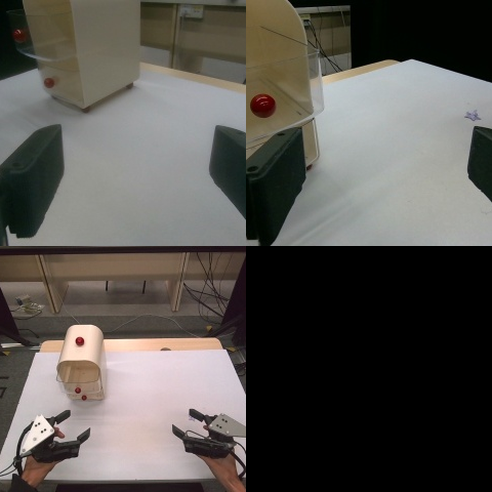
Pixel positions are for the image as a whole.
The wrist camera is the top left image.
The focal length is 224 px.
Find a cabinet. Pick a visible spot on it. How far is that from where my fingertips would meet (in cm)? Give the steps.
Where the fingertips would meet: pixel (134, 136), depth ≈ 11.2 cm
Cabinet: pixel (100, 46), depth ≈ 35.4 cm
Ahead = object depth − fingertip depth = 35.4 − 11.2 = 24.2 cm
Right of the fingertips ≈ -3.5 cm
Down from the fingertips ≈ -12.8 cm
Straight-line distance = √(ahead² + right² + down²) = √(24.2² + (-3.5)² + (-12.8)²) = 27.6 cm
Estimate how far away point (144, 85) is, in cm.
48.2
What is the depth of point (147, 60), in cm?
233.8
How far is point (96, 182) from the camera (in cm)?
26.1
